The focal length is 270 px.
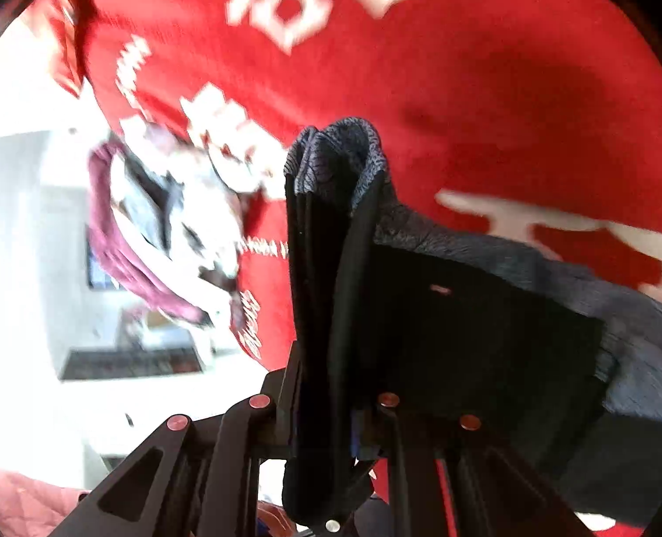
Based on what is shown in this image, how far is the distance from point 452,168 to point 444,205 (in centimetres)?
4.0

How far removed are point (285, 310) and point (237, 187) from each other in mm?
282

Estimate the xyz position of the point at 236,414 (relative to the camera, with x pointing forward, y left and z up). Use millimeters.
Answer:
(70, 29, -44)

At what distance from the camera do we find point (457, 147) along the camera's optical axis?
210 mm

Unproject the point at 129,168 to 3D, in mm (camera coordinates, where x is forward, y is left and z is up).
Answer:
(480, 474, 243)

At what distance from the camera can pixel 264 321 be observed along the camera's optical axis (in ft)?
1.86

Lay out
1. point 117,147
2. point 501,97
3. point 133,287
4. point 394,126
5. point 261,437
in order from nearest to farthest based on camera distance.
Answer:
1. point 261,437
2. point 501,97
3. point 394,126
4. point 117,147
5. point 133,287

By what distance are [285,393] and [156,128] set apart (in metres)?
0.62

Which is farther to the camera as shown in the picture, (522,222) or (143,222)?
(143,222)

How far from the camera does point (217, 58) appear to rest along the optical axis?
0.798 feet

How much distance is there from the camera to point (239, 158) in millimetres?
507

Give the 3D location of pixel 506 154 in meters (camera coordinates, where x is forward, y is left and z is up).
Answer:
(0.177, -0.147, 0.096)

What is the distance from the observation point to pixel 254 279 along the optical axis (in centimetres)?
59.5

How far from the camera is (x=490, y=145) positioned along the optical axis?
0.18 metres

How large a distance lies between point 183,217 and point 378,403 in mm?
577

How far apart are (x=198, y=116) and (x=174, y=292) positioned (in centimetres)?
49.8

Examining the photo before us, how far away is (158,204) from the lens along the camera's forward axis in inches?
19.99

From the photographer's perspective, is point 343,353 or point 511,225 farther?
point 511,225

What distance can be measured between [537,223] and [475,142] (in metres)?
0.09

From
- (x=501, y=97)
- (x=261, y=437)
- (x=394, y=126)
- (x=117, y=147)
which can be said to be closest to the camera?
(x=261, y=437)

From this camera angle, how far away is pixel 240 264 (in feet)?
2.12

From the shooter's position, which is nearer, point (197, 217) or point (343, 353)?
point (343, 353)

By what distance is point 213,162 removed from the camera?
20.08 inches
